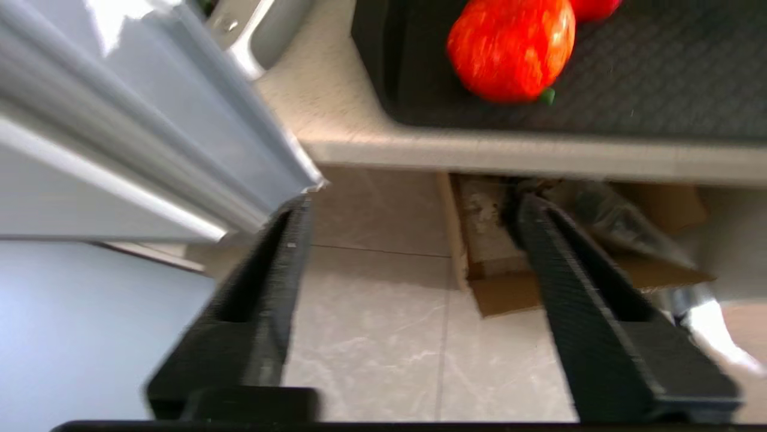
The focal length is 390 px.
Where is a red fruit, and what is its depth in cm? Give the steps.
Position in the image: (512, 35)
Opposite edges: (447, 51), (571, 51)
Span in the image = 571 - 447 = 124 px
Actual span ~ 7.8 cm
Depth = focal length * actual span / span in the image = 390 * 7.8 / 124 = 24.5 cm
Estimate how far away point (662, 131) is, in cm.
26.4
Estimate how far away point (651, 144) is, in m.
0.266
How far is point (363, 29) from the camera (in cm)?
29.9
